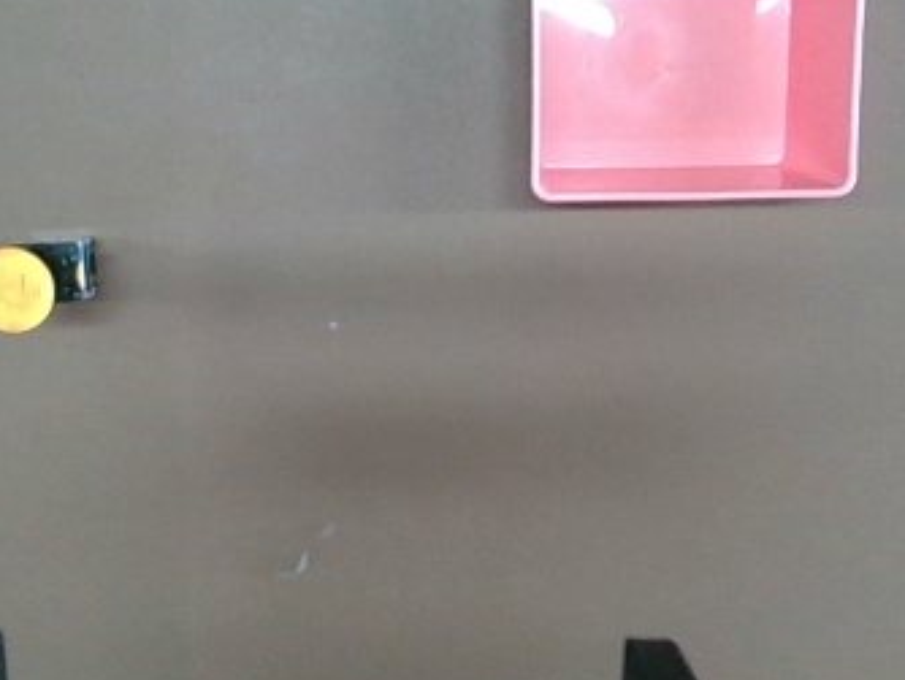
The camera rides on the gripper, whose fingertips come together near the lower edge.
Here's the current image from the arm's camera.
Current distance from fingertips to the pink box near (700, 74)? In inches, please. Just the number.
Answer:
16.9
Current distance from fingertips to the yellow button? In inches, please. Just the number.
Answer:
13.8
